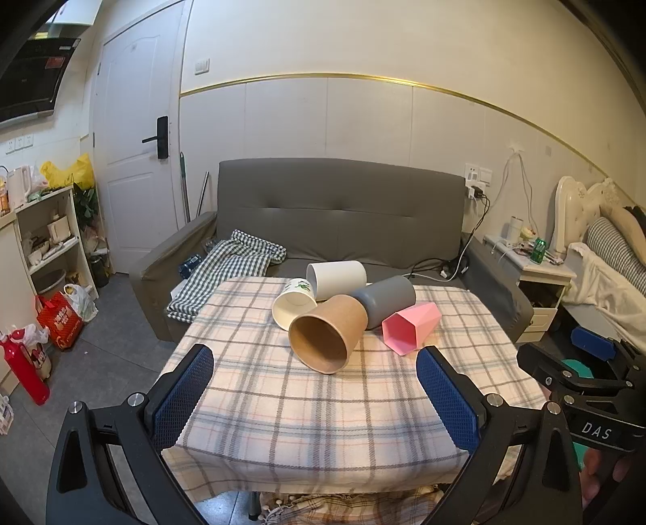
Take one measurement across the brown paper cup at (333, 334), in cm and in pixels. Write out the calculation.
Actual size ≈ 11.6 cm
Opposite edges: (297, 355), (367, 316)
Size in pixels = √((367 - 297)² + (355 - 316)²) = 80 px
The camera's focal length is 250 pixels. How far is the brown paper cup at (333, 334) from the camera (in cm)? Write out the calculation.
Distance from the camera = focal length × actual size / size in pixels = 250 × 11.6 / 80 = 36.2 cm
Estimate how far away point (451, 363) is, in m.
0.333
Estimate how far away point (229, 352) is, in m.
0.348
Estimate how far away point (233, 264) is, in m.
0.926
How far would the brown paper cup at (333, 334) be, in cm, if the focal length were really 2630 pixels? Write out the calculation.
Distance from the camera = focal length × actual size / size in pixels = 2630 × 11.6 / 80 = 381.4 cm
